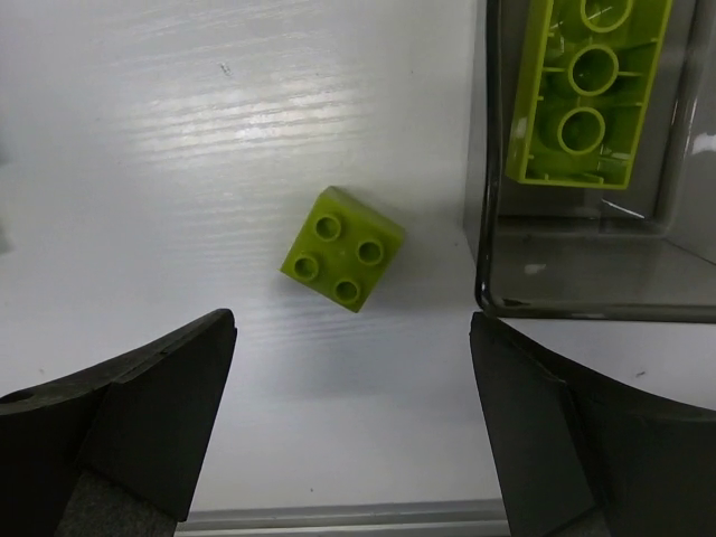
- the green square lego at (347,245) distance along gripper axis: 2 centimeters
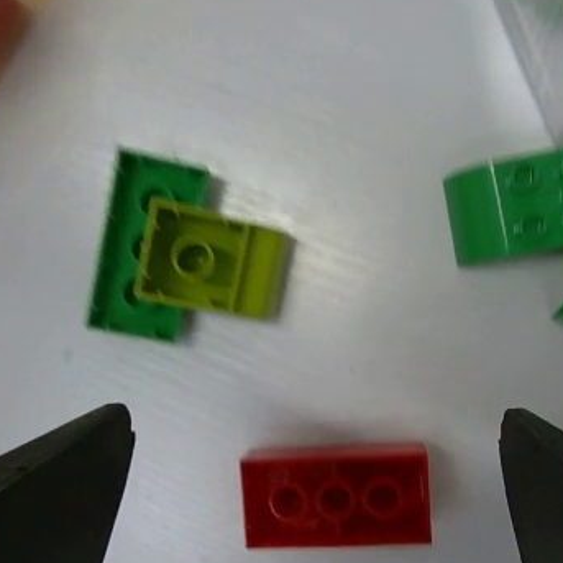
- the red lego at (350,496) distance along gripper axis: 2 centimeters
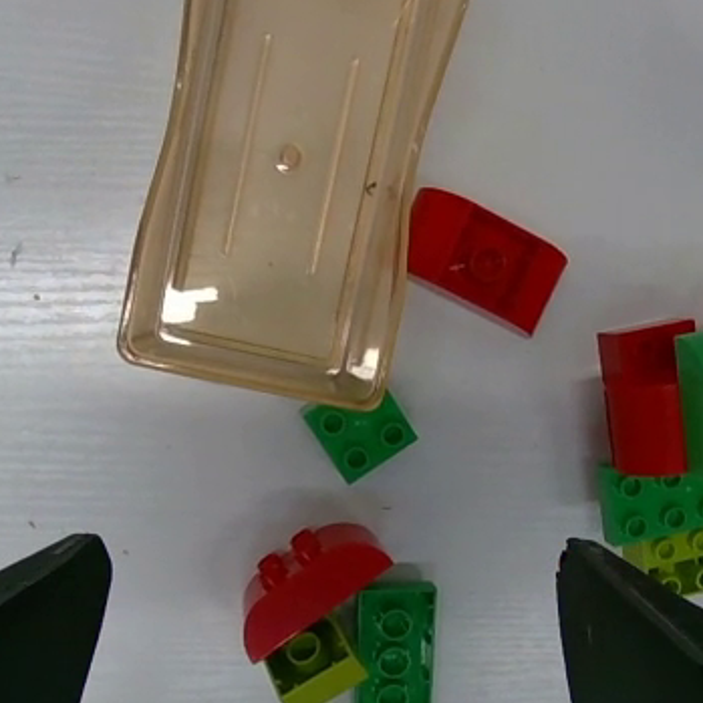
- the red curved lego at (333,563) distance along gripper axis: 7 centimeters
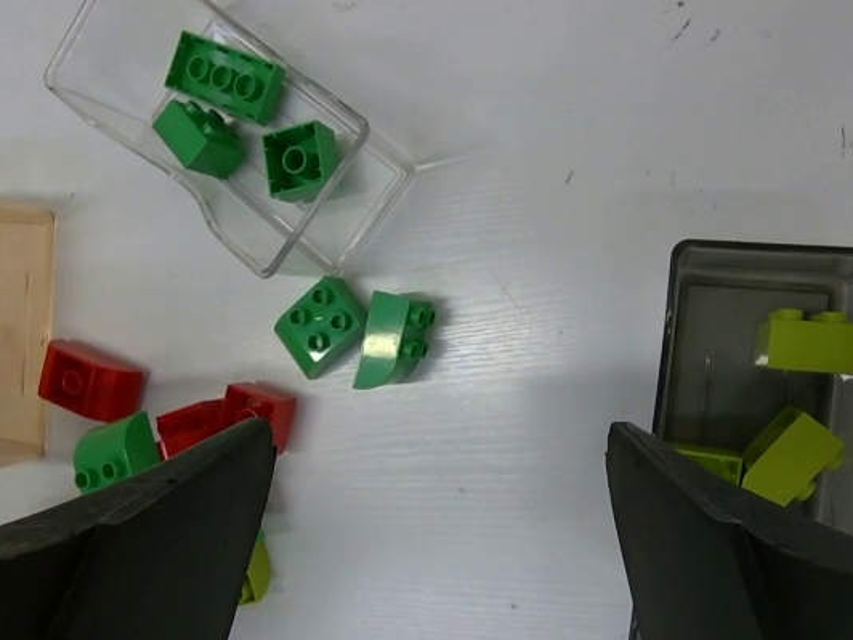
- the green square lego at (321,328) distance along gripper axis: 13 centimeters
